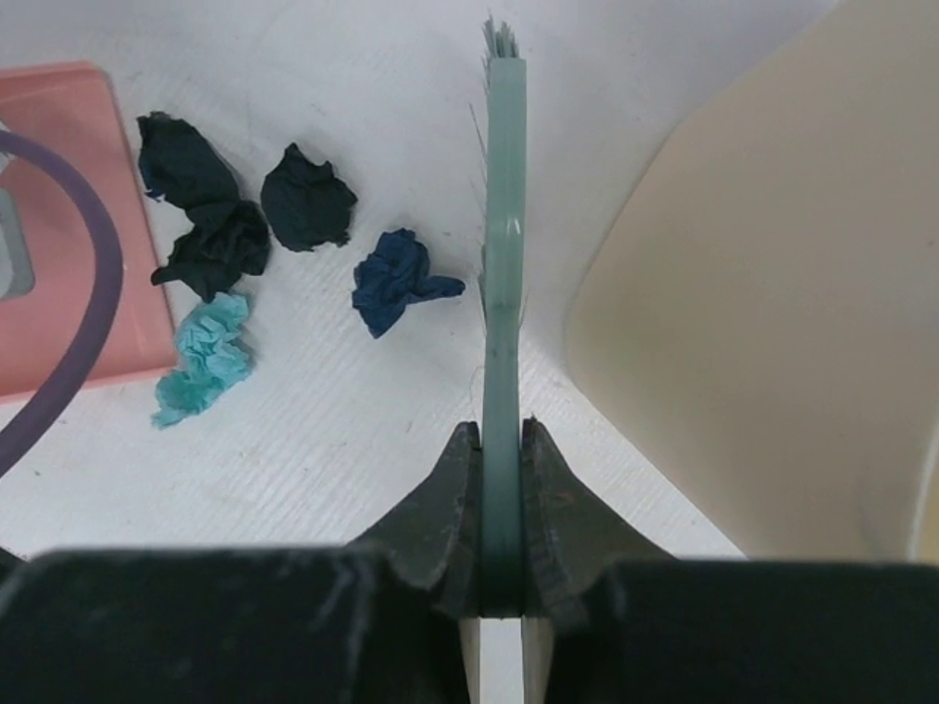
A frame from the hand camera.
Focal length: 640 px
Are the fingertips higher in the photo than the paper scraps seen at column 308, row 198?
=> No.
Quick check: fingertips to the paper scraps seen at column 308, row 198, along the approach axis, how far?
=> 16.1 centimeters.
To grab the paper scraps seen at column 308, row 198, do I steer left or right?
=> Left.
